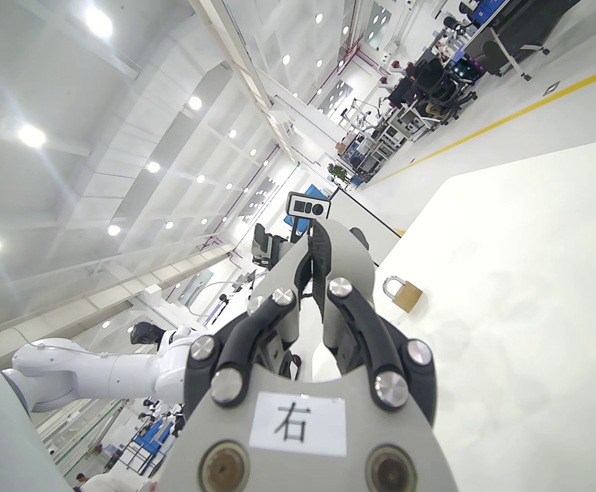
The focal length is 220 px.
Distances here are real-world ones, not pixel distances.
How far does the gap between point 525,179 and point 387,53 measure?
26.219ft

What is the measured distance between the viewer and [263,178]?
684.6 cm

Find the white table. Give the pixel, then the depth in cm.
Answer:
(512,289), 22.9 cm

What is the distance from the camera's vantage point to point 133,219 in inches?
172.14

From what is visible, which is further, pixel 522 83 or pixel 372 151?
pixel 372 151

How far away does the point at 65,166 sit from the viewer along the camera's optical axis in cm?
293.2

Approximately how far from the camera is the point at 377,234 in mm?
2353

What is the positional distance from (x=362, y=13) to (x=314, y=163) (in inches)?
169.88

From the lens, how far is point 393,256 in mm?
543

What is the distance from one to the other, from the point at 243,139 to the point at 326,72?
3323mm

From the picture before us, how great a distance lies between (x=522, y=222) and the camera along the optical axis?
26.9 cm

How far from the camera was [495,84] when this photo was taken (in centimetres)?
276.1

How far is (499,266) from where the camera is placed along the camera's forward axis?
0.857ft

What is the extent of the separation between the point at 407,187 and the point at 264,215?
430.4 cm

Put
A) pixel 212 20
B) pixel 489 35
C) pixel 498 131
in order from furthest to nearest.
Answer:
pixel 212 20 > pixel 489 35 > pixel 498 131

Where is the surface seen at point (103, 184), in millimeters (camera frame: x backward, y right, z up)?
(-3475, -3256, 776)

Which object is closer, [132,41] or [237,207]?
[132,41]

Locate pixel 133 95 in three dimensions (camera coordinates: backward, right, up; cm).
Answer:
(-310.6, -246.4, 201.6)
